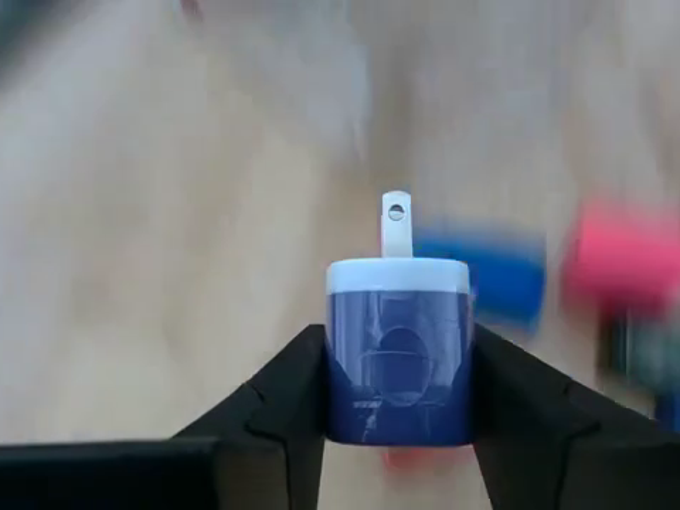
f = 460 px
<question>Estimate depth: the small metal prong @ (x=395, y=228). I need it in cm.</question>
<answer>10.4 cm</answer>
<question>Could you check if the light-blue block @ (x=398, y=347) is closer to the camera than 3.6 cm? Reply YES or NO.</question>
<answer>NO</answer>
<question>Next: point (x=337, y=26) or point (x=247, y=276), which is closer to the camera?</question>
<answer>Point (x=247, y=276)</answer>
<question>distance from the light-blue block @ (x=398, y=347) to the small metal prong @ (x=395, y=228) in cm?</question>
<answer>3.0 cm</answer>
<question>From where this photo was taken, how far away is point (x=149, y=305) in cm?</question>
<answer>23.6 cm</answer>
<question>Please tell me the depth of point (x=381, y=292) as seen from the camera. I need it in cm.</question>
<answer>8.9 cm</answer>
